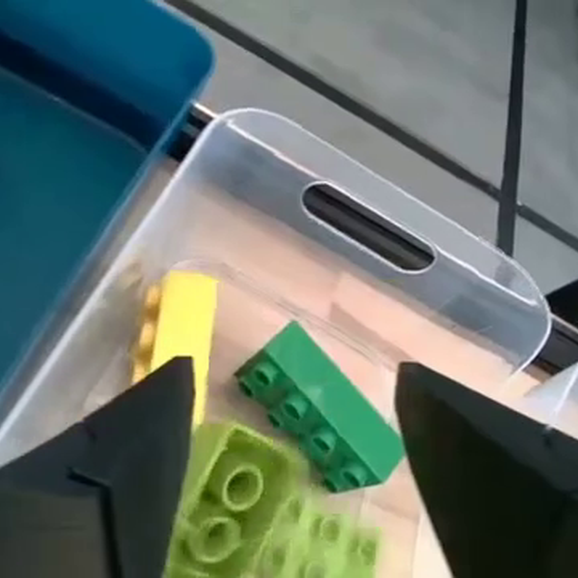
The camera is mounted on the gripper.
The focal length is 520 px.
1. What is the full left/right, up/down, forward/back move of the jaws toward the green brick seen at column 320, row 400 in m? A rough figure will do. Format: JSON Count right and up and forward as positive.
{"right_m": 0.02, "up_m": -0.05, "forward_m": 0.07}
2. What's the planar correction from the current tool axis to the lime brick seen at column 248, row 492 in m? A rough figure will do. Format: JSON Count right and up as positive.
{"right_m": -0.01, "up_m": -0.06}
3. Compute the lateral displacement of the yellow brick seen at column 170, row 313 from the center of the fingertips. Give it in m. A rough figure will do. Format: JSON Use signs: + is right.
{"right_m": -0.04}
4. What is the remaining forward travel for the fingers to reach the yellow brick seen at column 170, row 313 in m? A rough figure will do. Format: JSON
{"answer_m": 0.07}
